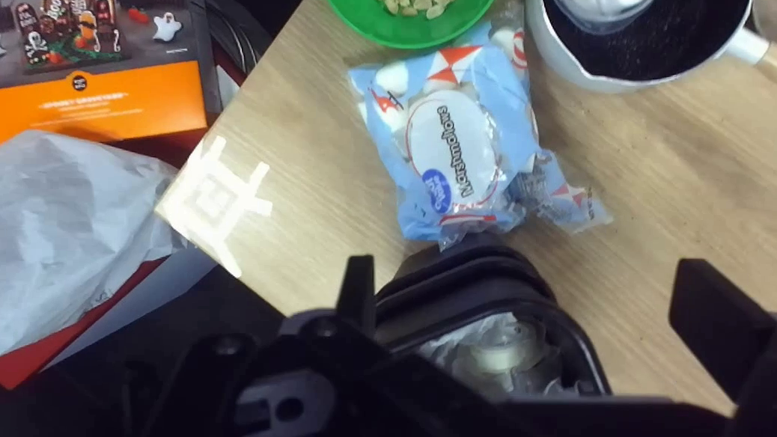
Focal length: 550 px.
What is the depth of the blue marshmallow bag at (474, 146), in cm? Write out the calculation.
Actual size ≈ 16.1 cm
Edge pixels: (436, 51), (508, 229)
Size in the image = √((508 − 436)² + (229 − 51)²) = 192 px
Distance from the camera = focal length × actual size ÷ size in the image = 550 × 16.1 ÷ 192 = 46.1 cm
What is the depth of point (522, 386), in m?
0.350
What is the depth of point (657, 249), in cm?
52.7
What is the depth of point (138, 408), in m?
1.354
